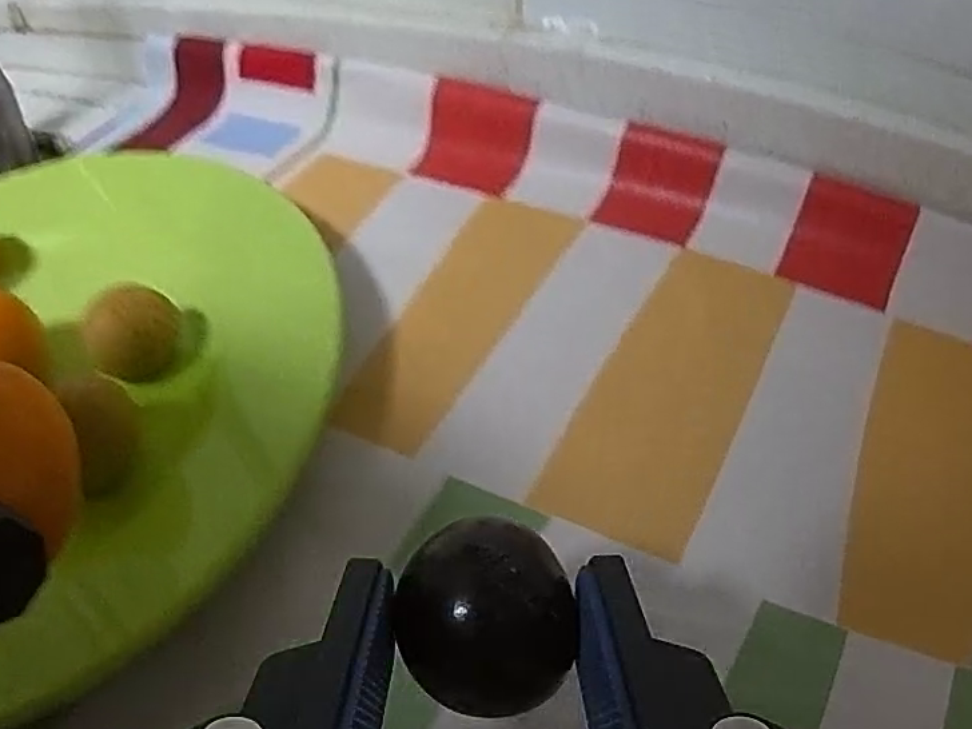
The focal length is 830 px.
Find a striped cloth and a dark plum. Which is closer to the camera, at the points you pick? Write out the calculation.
Striped cloth: at (940, 431), depth ≈ 19.6 cm
Dark plum: at (486, 618), depth ≈ 10.7 cm
Comparison: 10.7 < 19.6
Closer: dark plum
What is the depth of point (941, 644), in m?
0.15
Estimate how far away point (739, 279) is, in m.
0.24
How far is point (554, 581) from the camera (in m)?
0.11
